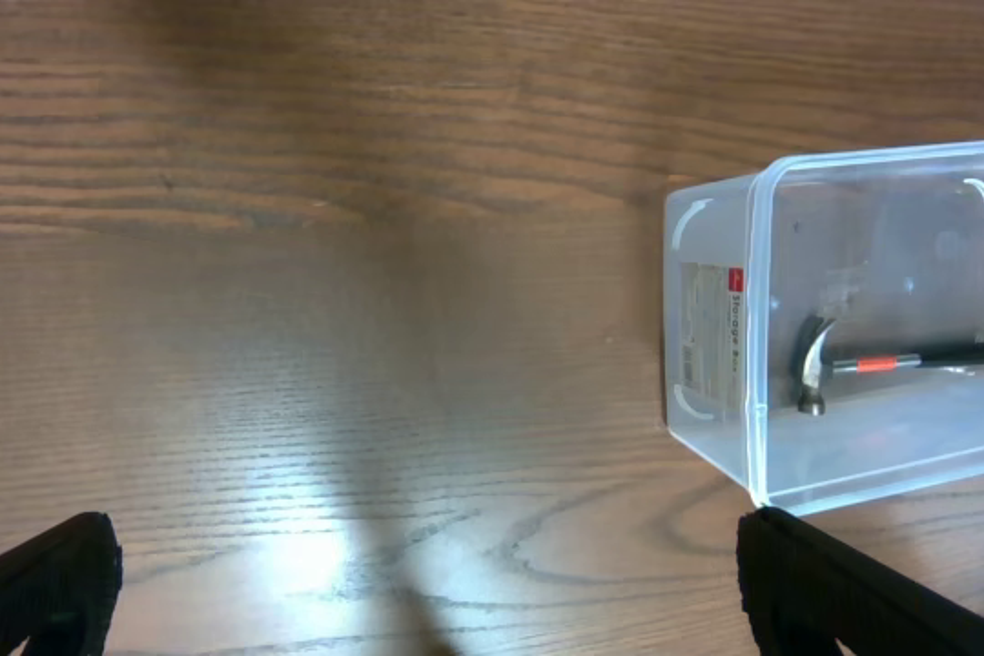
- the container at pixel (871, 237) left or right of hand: Right.
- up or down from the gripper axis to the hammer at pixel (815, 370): Down.
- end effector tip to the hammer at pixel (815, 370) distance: 40.5 cm.
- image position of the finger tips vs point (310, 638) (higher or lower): Higher.
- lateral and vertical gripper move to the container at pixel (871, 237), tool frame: Right: 29.6 cm, then down: 5.2 cm.
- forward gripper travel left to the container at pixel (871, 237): 33.2 cm.
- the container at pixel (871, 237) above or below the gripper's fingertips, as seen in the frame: Above.
